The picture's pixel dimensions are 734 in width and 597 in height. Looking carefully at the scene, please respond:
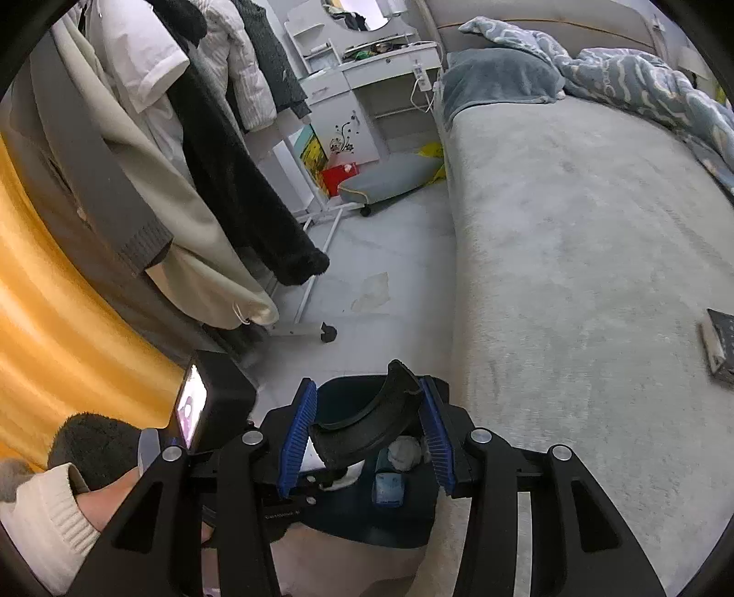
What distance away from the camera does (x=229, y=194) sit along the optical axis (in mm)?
421

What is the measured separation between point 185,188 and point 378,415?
1.459 ft

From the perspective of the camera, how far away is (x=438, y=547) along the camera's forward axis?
0.451 feet

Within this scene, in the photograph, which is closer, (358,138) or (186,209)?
(186,209)

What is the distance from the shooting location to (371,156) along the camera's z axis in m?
1.43

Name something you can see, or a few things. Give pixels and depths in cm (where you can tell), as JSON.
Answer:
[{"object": "yellow curtain", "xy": [55, 331]}, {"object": "book", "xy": [720, 345]}, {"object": "grey bed", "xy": [574, 257], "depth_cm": 19.9}]

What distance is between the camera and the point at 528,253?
9.00 inches

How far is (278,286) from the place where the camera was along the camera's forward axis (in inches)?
42.58

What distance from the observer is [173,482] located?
0.05 m

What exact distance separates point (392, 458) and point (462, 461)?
1.732ft

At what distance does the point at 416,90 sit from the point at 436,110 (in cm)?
21.2

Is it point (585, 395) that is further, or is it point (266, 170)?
point (266, 170)

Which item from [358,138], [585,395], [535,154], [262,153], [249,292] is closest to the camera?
[585,395]

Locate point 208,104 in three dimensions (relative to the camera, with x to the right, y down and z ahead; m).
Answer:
(-0.270, -0.352, 0.331)

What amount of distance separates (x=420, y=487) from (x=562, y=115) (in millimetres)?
870

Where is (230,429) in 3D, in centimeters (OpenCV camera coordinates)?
(-7.8, 6.9, 13.9)

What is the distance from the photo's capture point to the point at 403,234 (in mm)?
1039

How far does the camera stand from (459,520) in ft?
0.45
